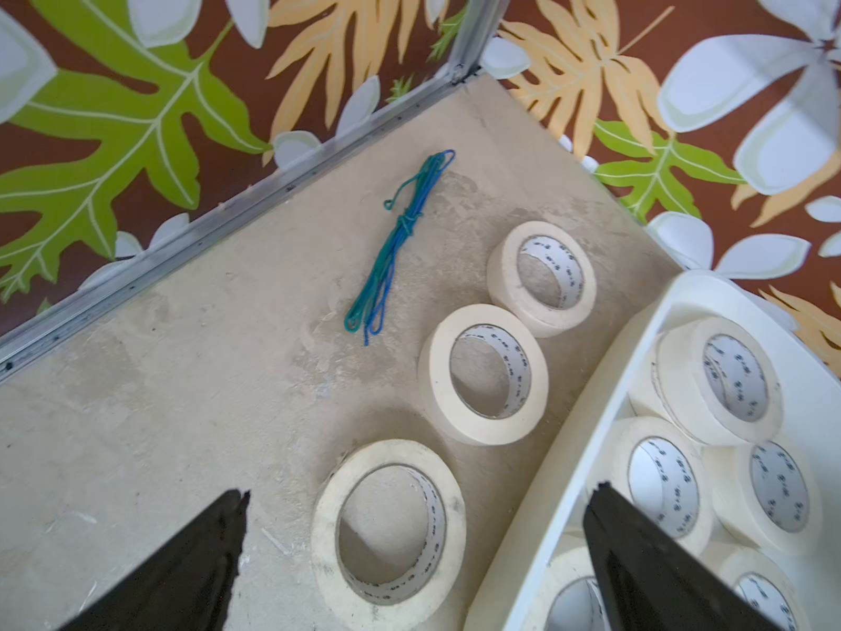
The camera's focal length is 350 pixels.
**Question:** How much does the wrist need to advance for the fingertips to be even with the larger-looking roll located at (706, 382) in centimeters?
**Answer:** Roughly 20.3 cm

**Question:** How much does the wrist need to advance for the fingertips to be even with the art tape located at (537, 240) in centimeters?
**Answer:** Roughly 31.7 cm

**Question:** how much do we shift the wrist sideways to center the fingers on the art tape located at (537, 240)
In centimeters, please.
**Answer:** Right by 12.6 cm

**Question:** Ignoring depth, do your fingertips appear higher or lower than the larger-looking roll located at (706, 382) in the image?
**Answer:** Lower

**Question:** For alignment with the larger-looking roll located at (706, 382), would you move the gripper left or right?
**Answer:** Right

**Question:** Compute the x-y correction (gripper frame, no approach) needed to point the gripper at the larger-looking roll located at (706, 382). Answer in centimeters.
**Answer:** Right by 26.4 cm and down by 11.7 cm

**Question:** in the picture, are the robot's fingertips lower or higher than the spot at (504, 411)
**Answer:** Lower

